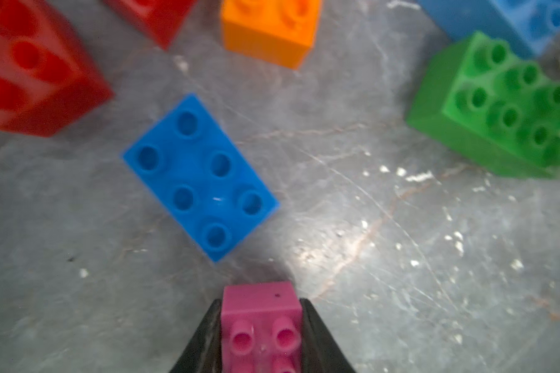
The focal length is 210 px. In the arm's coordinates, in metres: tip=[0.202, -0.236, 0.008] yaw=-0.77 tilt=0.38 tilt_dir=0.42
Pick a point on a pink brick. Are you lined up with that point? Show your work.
Pink brick: at (261, 296)
Spot straight below the gripper: (259, 306)
Error right in the image: about -0.001 m
Error up in the image: about 0.009 m
Image right, in the arm's axes = (cos(yaw), sin(yaw)) = (cos(-0.77), sin(-0.77)) = (0.718, -0.696)
Image up, in the arm's axes = (-sin(yaw), cos(yaw)) = (0.696, 0.718)
Move = error right * image right + error up * image up = -0.001 * (0.718, -0.696) + 0.009 * (0.696, 0.718) = (0.006, 0.007) m
Target = tip + move = (0.202, -0.236) + (0.006, 0.007) = (0.208, -0.229) m
Length of the move = sqrt(0.006^2 + 0.007^2) = 0.009 m
Lined up (within 0.02 m)? 0.009 < 0.02, so yes
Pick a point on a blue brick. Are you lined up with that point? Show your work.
Blue brick: at (199, 176)
Spot straight below the gripper: (259, 306)
Error right in the image: about -0.022 m
Error up in the image: about 0.056 m
Image right, in the arm's axes = (cos(yaw), sin(yaw)) = (cos(-0.77), sin(-0.77)) = (0.718, -0.696)
Image up, in the arm's axes = (-sin(yaw), cos(yaw)) = (0.696, 0.718)
Move = error right * image right + error up * image up = -0.022 * (0.718, -0.696) + 0.056 * (0.696, 0.718) = (0.023, 0.056) m
Target = tip + move = (0.202, -0.236) + (0.023, 0.056) = (0.225, -0.180) m
Length of the move = sqrt(0.023^2 + 0.056^2) = 0.061 m
Lined up (within 0.02 m)? 0.061 >= 0.02, so no
